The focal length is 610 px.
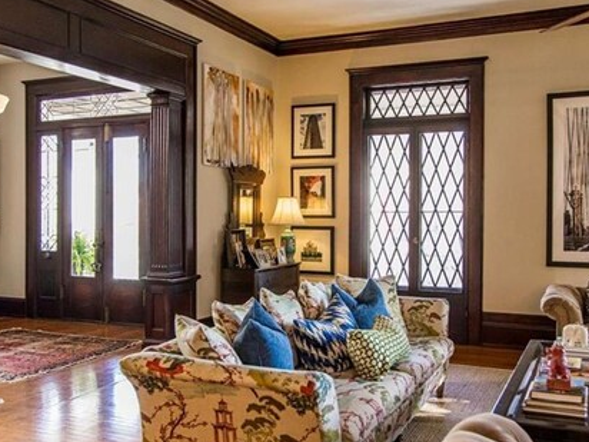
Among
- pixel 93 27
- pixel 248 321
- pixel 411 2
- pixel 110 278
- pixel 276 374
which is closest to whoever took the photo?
pixel 276 374

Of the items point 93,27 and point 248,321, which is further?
point 93,27

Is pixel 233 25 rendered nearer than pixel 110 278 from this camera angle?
Yes

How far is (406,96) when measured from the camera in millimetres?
6779

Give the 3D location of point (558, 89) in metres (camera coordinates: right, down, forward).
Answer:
(2.60, -1.29, 6.03)

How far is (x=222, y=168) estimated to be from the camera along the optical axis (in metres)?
6.33

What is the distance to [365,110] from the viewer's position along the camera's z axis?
687 centimetres

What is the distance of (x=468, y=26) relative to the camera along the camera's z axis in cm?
631

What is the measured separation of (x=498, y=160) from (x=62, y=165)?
5185 millimetres

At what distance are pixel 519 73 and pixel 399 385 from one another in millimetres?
4130

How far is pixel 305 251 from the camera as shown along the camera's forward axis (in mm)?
7139

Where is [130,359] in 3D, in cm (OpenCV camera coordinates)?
(-72, 61, 269)

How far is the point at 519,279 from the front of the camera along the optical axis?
6176 mm

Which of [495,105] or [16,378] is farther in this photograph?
[495,105]

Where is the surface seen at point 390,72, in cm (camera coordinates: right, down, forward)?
(105, -161, 667)

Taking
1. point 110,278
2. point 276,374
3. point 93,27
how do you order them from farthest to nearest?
point 110,278, point 93,27, point 276,374

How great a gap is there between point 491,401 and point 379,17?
3.88 m

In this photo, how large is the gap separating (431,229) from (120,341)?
350 centimetres

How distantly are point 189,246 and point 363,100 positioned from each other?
2593mm

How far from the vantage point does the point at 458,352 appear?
237 inches

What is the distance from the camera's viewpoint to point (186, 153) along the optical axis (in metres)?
5.77

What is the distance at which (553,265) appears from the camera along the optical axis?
19.8 ft

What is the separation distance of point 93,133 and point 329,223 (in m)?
3.09
